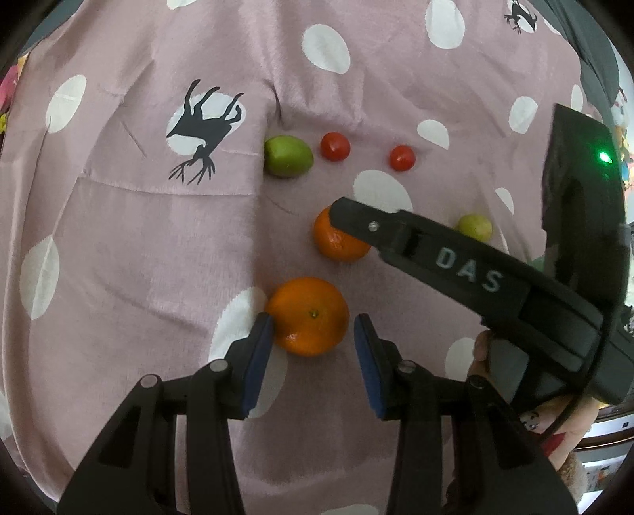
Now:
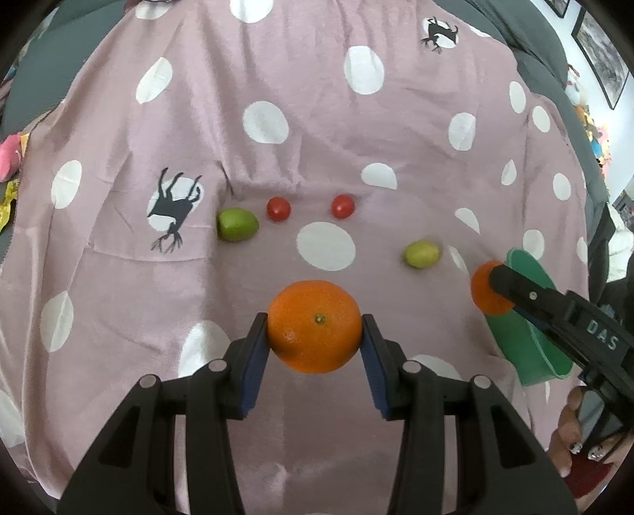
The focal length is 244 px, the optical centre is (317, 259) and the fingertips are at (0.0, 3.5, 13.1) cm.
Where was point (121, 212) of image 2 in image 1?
[131, 131]
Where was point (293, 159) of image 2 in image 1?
[356, 93]
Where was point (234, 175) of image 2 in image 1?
[287, 97]
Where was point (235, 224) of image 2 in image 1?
[287, 155]
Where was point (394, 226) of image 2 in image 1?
[447, 190]
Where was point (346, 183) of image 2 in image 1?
[408, 133]
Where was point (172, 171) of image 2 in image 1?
[206, 85]
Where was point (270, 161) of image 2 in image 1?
[330, 90]
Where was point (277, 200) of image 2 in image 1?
[335, 136]
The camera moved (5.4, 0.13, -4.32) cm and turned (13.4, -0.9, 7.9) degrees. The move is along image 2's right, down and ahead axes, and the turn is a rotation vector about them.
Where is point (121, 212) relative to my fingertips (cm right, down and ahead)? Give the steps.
In image 1: (131, 131)
Lens distortion: too large to triangulate
Estimated depth ≈ 20.7 cm
Right of the camera ≈ -22.4 cm
Down from the camera ≈ -5.4 cm
Offset = (right, down, depth) - fingertips = (-22.4, -5.4, 20.7) - (0.0, 3.5, 13.1) = (-22.4, -8.9, 7.6) cm
Between the fingers? no
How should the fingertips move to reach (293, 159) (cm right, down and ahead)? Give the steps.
In image 1: (356, 93)
Lens distortion: too large to triangulate
Estimated depth ≈ 29.4 cm
Right of the camera ≈ -3.0 cm
Down from the camera ≈ -12.9 cm
Offset = (right, down, depth) - fingertips = (-3.0, -12.9, 29.4) - (0.0, 3.5, 13.1) = (-3.0, -16.4, 16.3) cm
Between the fingers? no
